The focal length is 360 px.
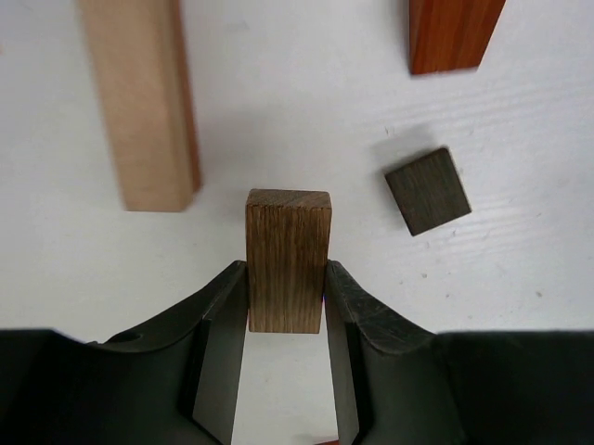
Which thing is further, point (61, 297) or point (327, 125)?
point (61, 297)

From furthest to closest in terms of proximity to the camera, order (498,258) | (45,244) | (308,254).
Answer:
(45,244) → (498,258) → (308,254)

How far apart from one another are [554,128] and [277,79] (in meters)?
0.13

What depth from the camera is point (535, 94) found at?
159mm

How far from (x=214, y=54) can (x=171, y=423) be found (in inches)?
5.94

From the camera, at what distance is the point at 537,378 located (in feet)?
0.10

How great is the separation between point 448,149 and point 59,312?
0.836ft

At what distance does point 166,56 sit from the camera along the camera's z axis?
0.14 metres

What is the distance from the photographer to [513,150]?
0.559 ft

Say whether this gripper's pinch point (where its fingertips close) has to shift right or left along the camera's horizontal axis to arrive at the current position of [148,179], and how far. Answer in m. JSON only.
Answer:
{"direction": "left", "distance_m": 0.061}

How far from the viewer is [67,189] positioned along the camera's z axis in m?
0.20

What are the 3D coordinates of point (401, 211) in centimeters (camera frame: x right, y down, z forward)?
(4.8, -0.7, 17.0)

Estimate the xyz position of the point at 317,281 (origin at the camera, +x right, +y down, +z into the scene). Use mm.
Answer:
(7, 20, 137)

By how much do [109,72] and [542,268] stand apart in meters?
0.23

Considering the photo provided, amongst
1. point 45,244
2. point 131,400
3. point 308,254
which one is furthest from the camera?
point 45,244

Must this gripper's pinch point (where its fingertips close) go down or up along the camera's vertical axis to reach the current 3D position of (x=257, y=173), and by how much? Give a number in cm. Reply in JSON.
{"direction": "up", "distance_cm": 4.4}

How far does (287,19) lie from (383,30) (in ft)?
0.14

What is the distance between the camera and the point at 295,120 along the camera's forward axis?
0.568ft

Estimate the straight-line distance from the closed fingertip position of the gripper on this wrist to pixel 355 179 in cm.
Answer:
6.3

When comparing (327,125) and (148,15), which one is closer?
(148,15)

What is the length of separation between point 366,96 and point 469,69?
4.5cm

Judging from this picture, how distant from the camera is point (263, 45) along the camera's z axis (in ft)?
0.53

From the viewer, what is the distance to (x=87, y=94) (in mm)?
176

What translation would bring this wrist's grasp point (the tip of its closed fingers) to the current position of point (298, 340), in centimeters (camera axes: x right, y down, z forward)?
(0.5, 5.6, 8.2)

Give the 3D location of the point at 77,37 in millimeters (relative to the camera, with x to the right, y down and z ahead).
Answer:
(-102, -87, 165)

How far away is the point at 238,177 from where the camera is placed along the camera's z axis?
7.39 inches

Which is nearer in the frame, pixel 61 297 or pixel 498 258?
pixel 498 258
